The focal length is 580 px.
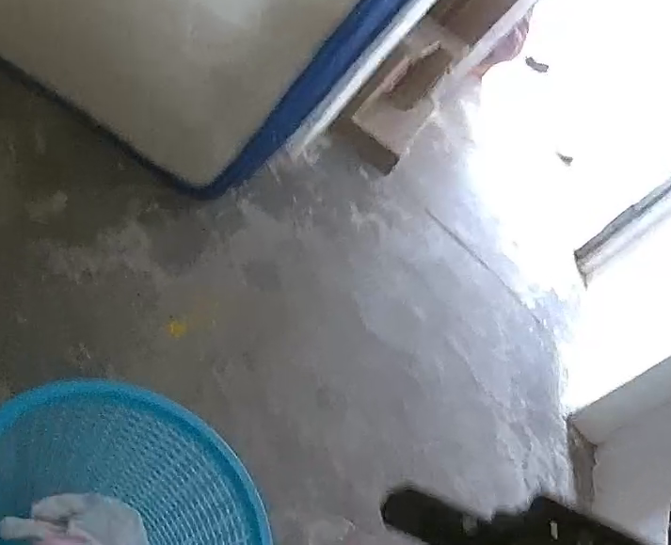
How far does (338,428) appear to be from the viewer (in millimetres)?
836

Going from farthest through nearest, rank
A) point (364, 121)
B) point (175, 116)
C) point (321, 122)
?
point (364, 121), point (321, 122), point (175, 116)

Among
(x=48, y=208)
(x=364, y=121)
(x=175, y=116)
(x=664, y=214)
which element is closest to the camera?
(x=48, y=208)

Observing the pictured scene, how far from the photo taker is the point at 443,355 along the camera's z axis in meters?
1.13

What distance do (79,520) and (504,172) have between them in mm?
2014

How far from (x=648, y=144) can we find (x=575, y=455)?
4.773 feet

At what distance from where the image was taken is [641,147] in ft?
6.90

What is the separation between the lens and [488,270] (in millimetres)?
1494

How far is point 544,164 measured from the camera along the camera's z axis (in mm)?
2699

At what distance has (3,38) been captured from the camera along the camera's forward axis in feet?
2.87

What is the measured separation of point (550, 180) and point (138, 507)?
8.170 feet

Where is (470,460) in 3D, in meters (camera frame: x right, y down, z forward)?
(0.247, 0.324, 0.980)

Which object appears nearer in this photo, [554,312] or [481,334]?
[481,334]

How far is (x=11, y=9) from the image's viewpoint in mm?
843

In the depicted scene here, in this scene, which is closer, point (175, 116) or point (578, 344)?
point (175, 116)

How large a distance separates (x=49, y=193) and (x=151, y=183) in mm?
186

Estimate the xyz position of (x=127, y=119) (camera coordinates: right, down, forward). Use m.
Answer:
(-0.334, -0.273, 0.914)

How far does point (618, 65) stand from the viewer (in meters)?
2.31

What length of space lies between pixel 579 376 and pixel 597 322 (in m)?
0.28

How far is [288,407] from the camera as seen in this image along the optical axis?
2.639ft

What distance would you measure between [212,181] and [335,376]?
14.89 inches

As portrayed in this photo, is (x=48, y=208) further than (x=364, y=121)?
No

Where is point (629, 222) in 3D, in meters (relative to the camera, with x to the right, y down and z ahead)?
(1.064, -0.237, 1.925)
